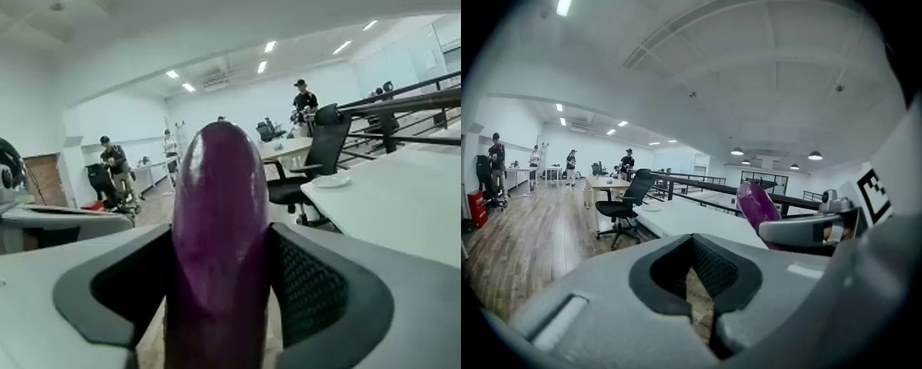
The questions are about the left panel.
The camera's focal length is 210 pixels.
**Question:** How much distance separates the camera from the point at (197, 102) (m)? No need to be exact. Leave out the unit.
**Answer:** 5.10

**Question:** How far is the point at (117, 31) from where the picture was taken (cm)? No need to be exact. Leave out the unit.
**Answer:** 221

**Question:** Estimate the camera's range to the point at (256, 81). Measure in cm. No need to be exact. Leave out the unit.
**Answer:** 489

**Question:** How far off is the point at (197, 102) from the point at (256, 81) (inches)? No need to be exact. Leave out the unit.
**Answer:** 66

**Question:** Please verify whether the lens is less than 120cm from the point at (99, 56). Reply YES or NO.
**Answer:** NO

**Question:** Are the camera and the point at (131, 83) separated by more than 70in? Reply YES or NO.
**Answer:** YES

